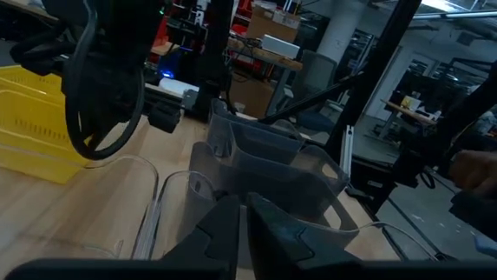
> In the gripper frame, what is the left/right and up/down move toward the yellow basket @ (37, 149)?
left by 21.9 cm, then down by 4.1 cm
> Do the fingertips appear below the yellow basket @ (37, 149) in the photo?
yes
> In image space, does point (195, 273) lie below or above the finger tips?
below
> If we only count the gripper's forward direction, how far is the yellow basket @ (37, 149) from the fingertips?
~20.2 cm
